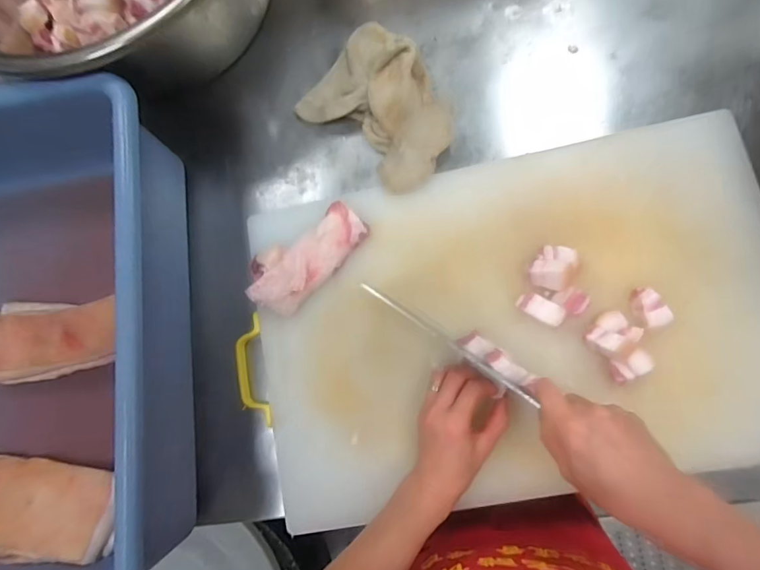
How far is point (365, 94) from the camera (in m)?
0.477
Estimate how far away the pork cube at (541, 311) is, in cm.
43.9
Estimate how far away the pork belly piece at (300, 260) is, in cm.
47.5
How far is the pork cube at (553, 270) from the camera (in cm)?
44.3
